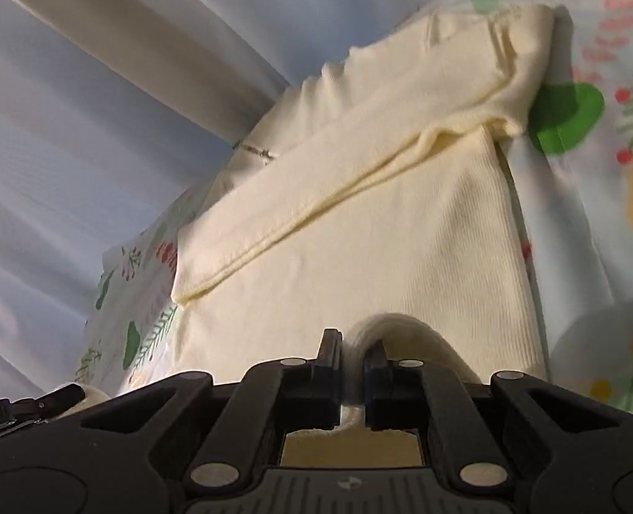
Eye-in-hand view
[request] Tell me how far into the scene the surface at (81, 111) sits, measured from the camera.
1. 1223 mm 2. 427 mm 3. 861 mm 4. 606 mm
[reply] 4
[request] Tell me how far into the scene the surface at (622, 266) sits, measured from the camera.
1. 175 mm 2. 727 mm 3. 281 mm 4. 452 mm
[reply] 1
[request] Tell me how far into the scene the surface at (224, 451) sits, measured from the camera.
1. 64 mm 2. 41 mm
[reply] 1
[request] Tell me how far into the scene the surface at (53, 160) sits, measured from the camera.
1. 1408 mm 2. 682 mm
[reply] 2
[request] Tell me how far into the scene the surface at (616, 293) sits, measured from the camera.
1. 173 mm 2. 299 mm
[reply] 1
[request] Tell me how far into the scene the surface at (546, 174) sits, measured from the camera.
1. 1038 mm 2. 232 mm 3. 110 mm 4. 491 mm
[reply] 2
